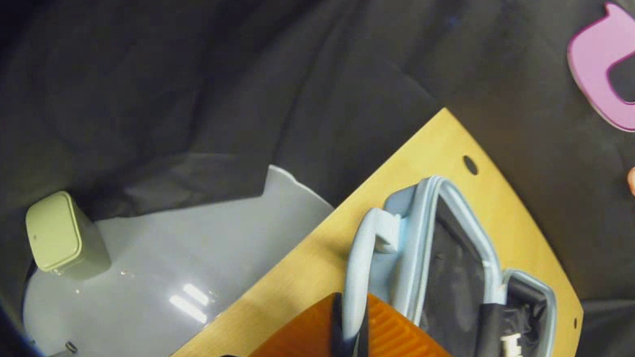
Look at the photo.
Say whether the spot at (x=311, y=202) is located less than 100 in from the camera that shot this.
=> yes
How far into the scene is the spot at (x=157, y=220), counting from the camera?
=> roughly 29.3 in
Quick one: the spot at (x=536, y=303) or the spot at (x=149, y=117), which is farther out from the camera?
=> the spot at (x=149, y=117)
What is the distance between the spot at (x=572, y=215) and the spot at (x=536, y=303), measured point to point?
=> roughly 14.8 in
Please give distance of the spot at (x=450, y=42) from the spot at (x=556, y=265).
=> roughly 32.1 in
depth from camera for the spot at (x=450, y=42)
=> roughly 18.4 in
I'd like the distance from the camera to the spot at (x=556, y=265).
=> roughly 20.3 in
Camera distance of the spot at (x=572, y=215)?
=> roughly 17.7 in
